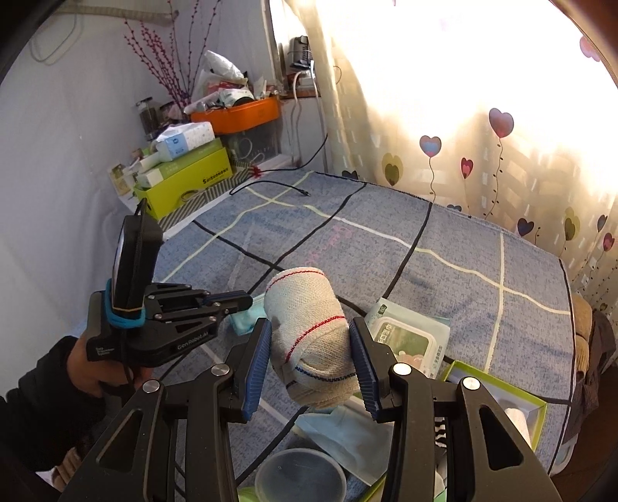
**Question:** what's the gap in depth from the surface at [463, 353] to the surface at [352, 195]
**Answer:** The front-to-back separation from the surface at [463, 353] back to the surface at [352, 195] is 10.1 in.

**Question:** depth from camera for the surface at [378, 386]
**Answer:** The picture puts the surface at [378, 386] at a depth of 2.8 in.

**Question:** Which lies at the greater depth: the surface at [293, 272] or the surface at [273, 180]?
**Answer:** Of the surface at [293, 272] and the surface at [273, 180], the more distant from the viewpoint is the surface at [273, 180].

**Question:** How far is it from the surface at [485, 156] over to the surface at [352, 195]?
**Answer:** From the surface at [485, 156] to the surface at [352, 195] it is 13.1 in.

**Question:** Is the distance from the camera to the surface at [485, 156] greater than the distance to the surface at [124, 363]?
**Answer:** yep

